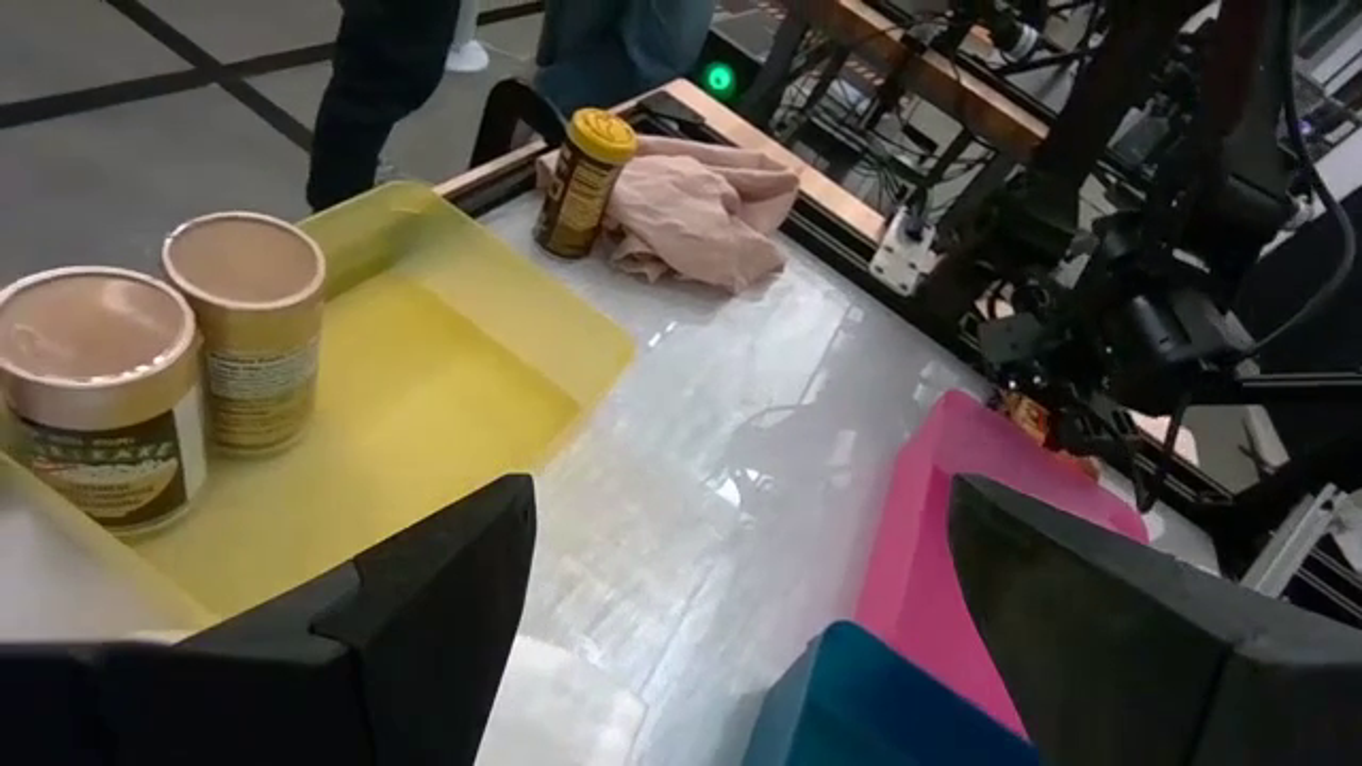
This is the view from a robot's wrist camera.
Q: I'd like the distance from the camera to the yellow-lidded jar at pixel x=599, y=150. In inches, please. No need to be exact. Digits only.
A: 19
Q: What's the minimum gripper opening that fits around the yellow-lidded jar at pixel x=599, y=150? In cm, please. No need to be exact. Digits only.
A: 4
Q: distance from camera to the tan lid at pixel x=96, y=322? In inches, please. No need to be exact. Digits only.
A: 10
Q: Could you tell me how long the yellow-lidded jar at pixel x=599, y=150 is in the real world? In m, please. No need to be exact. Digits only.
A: 0.11
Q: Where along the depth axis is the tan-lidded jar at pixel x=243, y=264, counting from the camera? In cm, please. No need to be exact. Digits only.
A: 29
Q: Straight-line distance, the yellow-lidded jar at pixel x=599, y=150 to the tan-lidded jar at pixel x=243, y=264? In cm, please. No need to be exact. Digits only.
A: 25
